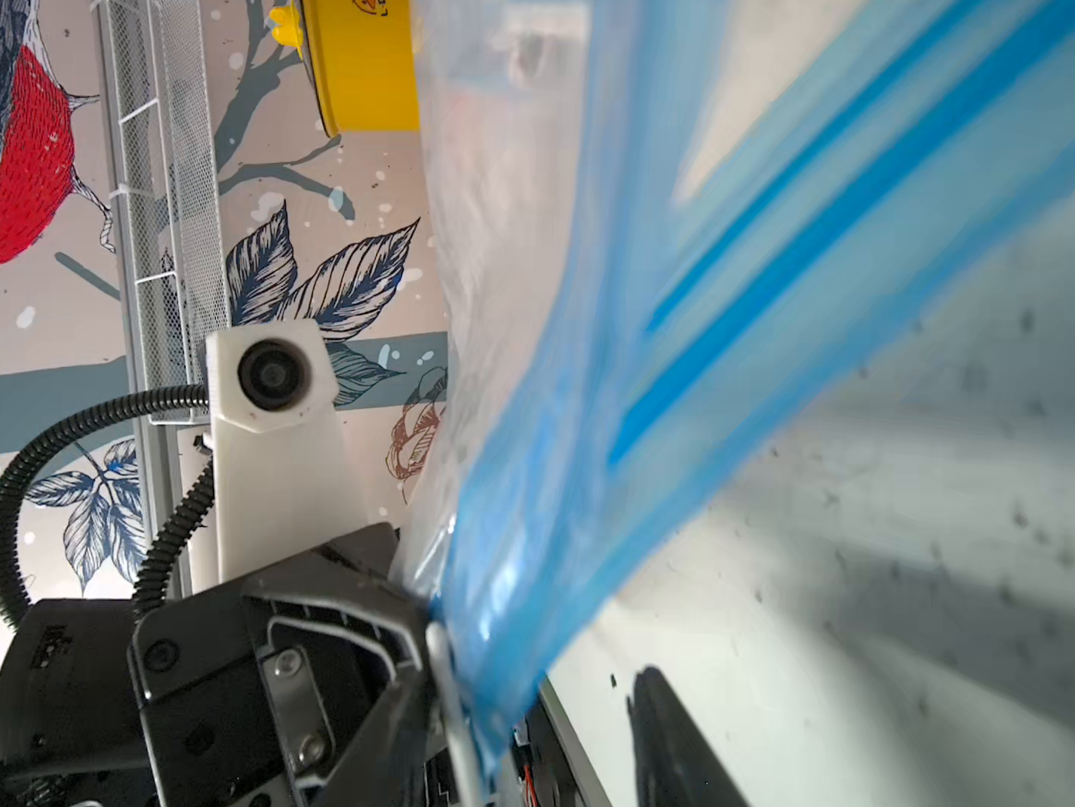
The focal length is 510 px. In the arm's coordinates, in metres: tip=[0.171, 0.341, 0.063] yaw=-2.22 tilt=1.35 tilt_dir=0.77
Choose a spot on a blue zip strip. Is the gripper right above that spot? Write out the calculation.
Blue zip strip: at (1053, 29)
Spot straight below the gripper: (782, 646)
Error right in the picture ≈ 0.030 m
Error up in the picture ≈ 0.094 m
Picture right, in the arm's axes = (cos(yaw), sin(yaw)) = (cos(-2.22), sin(-2.22)) = (-0.605, -0.797)
Picture up, in the arm's axes = (-sin(yaw), cos(yaw)) = (0.797, -0.605)
Move = error right × picture right + error up × picture up = 0.030 × (-0.605, -0.797) + 0.094 × (0.797, -0.605) = (0.057, -0.081) m
Goal = tip + move = (0.171, 0.341) + (0.057, -0.081) = (0.228, 0.260) m
Length of the move = √(0.057² + (-0.081)²) = 0.099 m
Lined up (within 0.02 m)? 0.099 ≥ 0.02, so no
